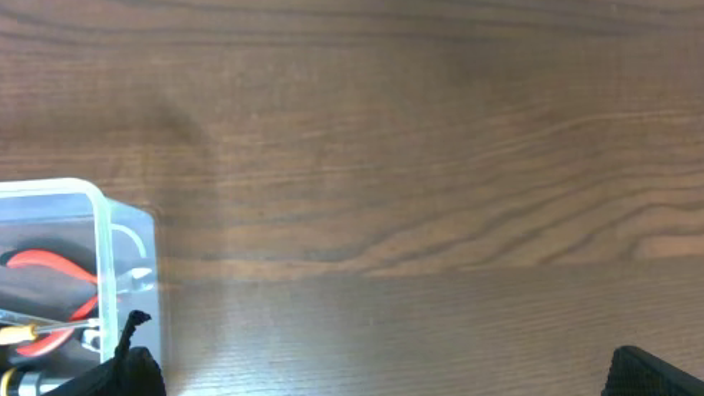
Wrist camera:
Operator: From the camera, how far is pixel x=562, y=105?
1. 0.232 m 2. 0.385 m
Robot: 2. 0.385 m
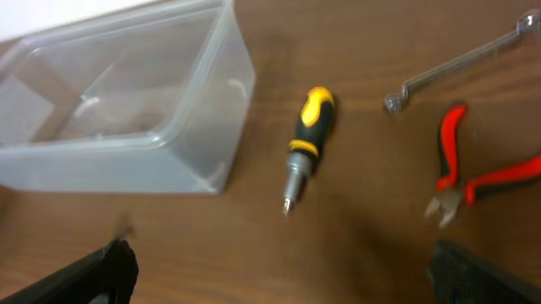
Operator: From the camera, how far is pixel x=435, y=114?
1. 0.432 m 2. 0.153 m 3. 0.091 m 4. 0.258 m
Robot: 4. 0.258 m
